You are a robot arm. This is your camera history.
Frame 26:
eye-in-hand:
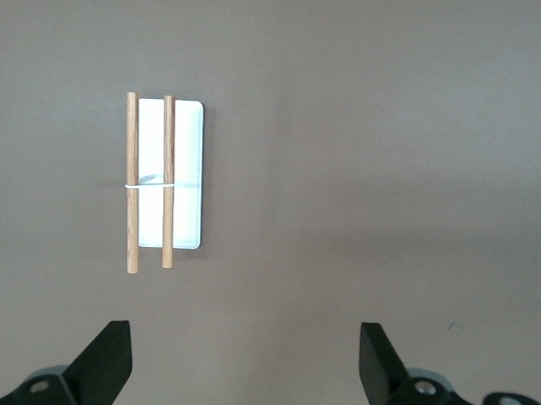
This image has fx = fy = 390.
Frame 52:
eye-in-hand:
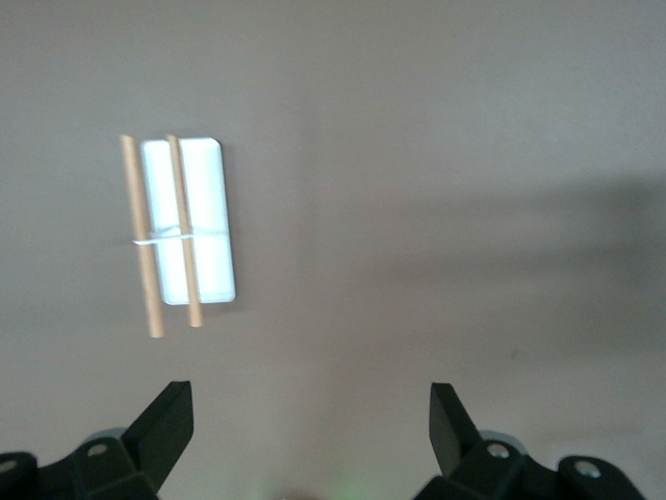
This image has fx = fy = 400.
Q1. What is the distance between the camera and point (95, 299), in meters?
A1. The camera is 0.615 m from point (95, 299).

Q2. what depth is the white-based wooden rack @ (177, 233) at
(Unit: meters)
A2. The depth is 0.504 m.

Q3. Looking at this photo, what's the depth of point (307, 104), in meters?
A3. The camera is 0.576 m from point (307, 104).

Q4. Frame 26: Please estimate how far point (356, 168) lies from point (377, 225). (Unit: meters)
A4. roughly 0.104 m

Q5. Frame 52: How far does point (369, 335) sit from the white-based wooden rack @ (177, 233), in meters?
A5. I'd say 0.331 m.

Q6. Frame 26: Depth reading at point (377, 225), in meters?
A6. About 0.658 m from the camera.

